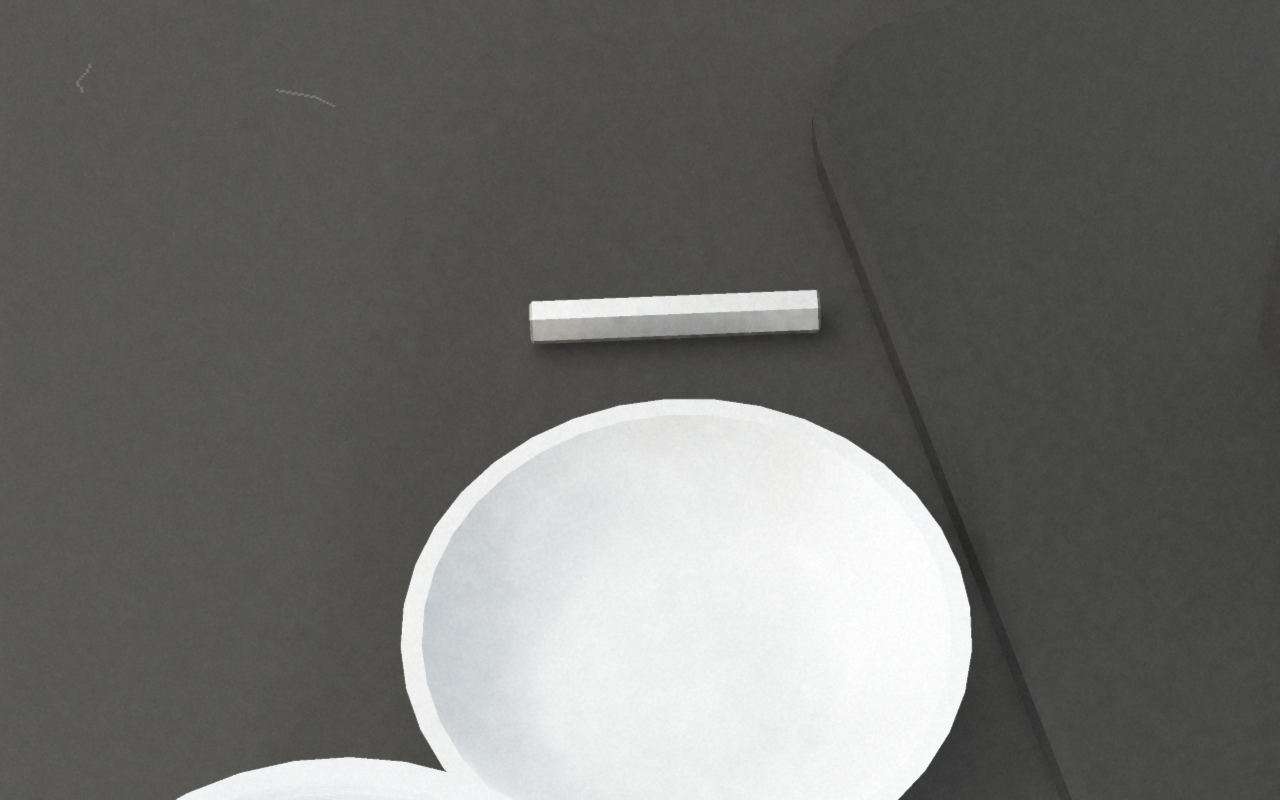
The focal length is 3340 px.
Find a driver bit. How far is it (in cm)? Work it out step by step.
Position in the image: (675, 317)
Endpoints: (530, 323), (820, 311)
Size in pixels = √((820 - 530)² + (323 - 311)²) = 290 px
Actual size ≈ 4.6 cm
Depth = focal length × actual size / size in pixels = 3340 × 4.6 / 290 = 53.0 cm
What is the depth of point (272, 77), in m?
0.574
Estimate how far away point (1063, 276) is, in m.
0.531
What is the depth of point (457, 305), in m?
0.543
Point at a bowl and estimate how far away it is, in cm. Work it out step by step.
Position in the image: (687, 615)
Endpoints: (406, 599), (967, 599)
Size in pixels = 967 - 406 = 561 px
Actual size ≈ 8.1 cm
Depth = focal length × actual size / size in pixels = 3340 × 8.1 / 561 = 48.2 cm
